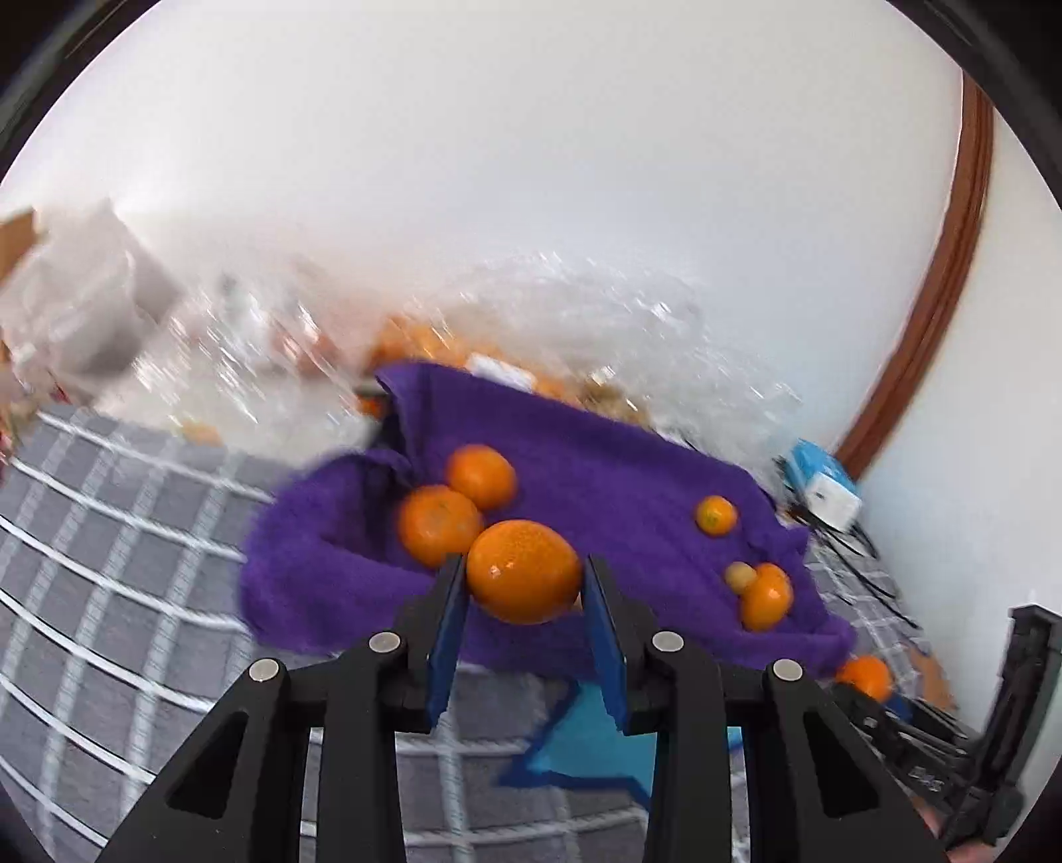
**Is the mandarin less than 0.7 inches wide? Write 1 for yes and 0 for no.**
0

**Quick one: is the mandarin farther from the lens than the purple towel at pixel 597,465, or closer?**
Closer

